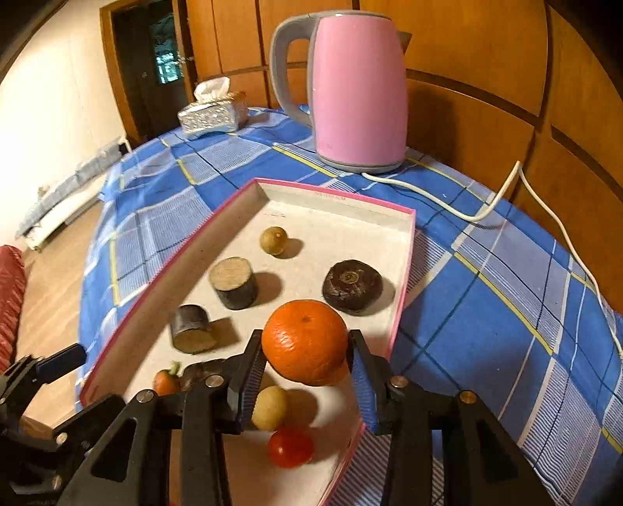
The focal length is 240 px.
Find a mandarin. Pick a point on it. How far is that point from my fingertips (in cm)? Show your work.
Where the fingertips would meet: at (308, 337), depth ≈ 12.9 cm
Mandarin: at (305, 341), depth ≈ 9.5 cm
Forward = object depth - fingertip depth = 9.5 - 12.9 = -3.4 cm
Right of the fingertips ≈ -0.2 cm
Down from the fingertips ≈ -0.8 cm
Total distance = √(forward² + right² + down²) = √((-3.4)² + (-0.2)² + (-0.8)²) = 3.5 cm
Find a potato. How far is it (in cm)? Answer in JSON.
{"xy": [270, 407], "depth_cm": 11.7}
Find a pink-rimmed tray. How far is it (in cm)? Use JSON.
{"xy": [343, 199], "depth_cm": 23.9}
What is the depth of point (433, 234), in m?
0.230
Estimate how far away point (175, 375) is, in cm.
13.4
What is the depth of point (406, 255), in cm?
18.2
